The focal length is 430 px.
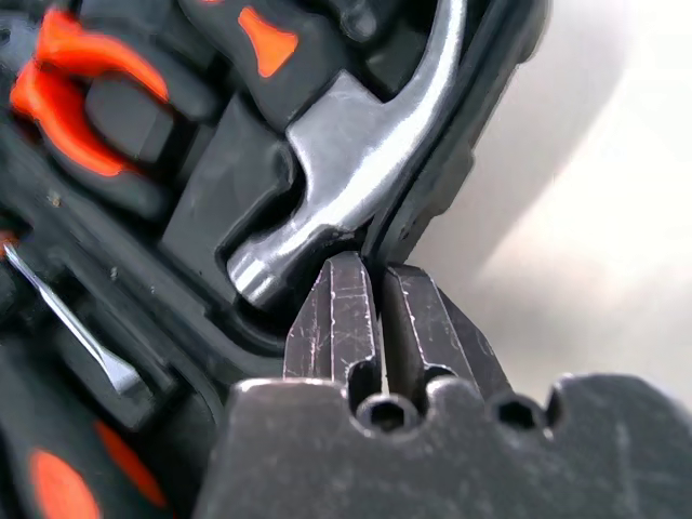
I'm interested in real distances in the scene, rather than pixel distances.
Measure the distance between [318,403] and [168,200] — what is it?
0.10 metres

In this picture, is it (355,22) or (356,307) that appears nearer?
(356,307)

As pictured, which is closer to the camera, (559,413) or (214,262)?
(559,413)

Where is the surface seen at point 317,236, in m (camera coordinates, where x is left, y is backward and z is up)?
(0.005, -0.104, 0.005)

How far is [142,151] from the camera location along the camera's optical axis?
0.413 ft

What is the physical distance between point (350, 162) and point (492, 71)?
1.40 inches

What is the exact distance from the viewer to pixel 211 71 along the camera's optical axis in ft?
0.40

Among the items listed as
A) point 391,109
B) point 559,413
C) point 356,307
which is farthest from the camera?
point 391,109

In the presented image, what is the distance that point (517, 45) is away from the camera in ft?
0.29

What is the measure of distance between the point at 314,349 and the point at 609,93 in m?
0.13

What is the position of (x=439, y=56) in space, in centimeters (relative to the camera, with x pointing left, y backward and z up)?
(-2.1, -9.1, 4.3)

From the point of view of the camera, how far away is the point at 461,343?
0.07 metres

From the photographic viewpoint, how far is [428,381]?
2.43 inches

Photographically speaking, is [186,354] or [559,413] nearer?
[559,413]

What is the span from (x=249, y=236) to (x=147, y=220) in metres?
0.04

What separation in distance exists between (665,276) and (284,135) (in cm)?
11.7

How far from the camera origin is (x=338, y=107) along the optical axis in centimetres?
10.0

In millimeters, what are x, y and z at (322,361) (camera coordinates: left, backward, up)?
(3, -63, -15)

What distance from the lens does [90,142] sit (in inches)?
5.06

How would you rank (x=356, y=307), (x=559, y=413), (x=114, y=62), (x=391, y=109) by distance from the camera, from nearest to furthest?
(x=559, y=413)
(x=356, y=307)
(x=391, y=109)
(x=114, y=62)

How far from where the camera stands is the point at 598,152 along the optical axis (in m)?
0.13

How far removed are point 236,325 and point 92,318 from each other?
2.47 inches

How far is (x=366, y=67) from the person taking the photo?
4.12 inches
